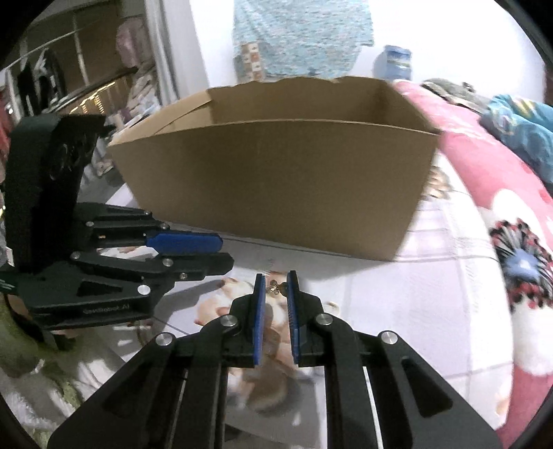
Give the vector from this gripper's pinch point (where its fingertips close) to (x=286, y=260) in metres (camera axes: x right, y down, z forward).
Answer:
(0.009, -0.009, 0.050)

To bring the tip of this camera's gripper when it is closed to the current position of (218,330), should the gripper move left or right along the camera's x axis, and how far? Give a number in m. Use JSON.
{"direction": "left", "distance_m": 0.022}

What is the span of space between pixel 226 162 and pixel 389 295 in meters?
0.15

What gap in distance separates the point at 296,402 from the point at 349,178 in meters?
0.14

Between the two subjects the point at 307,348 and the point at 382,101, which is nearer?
the point at 307,348

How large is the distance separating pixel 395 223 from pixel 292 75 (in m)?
2.15

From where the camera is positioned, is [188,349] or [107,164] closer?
[188,349]

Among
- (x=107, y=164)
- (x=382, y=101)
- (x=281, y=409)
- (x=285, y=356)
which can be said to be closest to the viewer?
(x=281, y=409)

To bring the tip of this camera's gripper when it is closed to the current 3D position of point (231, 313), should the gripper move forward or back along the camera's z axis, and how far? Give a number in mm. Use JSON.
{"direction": "back", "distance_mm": 41}

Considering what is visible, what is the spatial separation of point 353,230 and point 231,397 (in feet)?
0.48

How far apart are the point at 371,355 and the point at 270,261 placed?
0.12 metres

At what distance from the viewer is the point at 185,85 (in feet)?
4.70

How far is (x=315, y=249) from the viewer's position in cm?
17.8

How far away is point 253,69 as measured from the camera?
5.151 feet

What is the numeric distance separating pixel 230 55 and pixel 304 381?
2.35m

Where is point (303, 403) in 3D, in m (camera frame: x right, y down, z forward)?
(0.018, 0.110, 0.100)

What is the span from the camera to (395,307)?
131 mm

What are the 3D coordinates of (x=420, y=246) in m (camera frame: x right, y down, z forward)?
(0.131, 0.016, 0.157)

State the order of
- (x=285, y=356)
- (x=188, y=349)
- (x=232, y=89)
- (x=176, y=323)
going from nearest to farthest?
(x=188, y=349) < (x=285, y=356) < (x=176, y=323) < (x=232, y=89)

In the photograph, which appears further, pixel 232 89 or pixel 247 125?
pixel 232 89

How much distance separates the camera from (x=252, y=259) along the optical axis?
185mm

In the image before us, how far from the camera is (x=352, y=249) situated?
0.16 metres

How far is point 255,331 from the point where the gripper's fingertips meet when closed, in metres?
0.05

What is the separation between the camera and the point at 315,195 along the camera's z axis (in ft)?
0.44

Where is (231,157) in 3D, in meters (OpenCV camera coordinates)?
(-0.028, -0.046, 0.131)

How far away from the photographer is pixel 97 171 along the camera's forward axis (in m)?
1.72

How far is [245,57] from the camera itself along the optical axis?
4.885ft
